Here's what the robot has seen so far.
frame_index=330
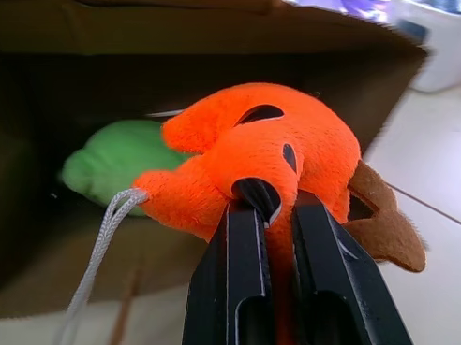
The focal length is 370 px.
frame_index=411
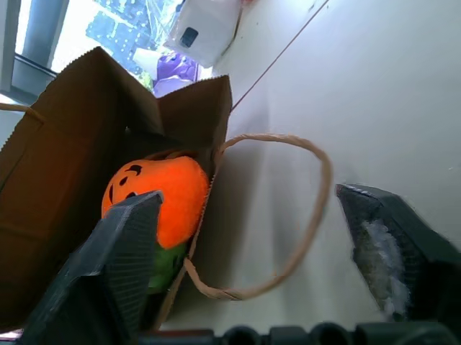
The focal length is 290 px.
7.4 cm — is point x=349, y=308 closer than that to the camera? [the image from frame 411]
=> No
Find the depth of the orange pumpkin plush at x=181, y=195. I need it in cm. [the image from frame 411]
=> 19.1 cm
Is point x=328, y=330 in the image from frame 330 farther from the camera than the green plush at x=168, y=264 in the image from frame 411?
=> No
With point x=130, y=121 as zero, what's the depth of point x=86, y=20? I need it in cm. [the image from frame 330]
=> -10.7 cm
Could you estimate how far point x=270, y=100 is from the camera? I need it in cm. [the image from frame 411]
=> 23.7 cm
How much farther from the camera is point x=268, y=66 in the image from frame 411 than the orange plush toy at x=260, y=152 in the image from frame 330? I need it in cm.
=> 19.5 cm
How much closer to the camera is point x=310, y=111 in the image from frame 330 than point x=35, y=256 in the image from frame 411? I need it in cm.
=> 9.1 cm
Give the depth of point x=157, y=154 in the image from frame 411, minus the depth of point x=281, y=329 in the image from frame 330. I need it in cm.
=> 16.8 cm
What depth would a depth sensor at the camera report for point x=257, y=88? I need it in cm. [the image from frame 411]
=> 27.1 cm
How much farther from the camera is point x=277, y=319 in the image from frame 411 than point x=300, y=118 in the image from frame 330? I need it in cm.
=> 2.3 cm
